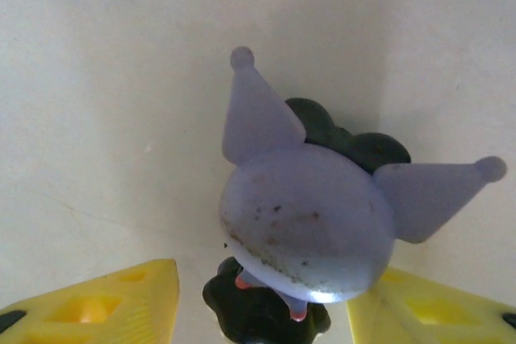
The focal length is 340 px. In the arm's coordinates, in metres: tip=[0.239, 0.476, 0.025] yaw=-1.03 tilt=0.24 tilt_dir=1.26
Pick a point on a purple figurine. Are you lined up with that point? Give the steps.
Purple figurine: pixel (303, 223)
Where the gripper would land: (263, 276)
Gap right in the picture: about 0.011 m
Gap up in the picture: about 0.030 m
Picture right, in the arm's axes = (cos(yaw), sin(yaw)) = (cos(-1.03), sin(-1.03)) = (0.515, -0.857)
Picture up, in the arm's axes = (-sin(yaw), cos(yaw)) = (0.857, 0.515)
Move = gap right * picture right + gap up * picture up = 0.011 * (0.515, -0.857) + 0.030 * (0.857, 0.515) = (0.031, 0.006) m
Goal = tip + move = (0.239, 0.476) + (0.031, 0.006) = (0.270, 0.482) m
Distance to move = sqrt(0.031^2 + 0.006^2) = 0.032 m
Lined up (within 0.02 m)? 0.032 >= 0.02, so no
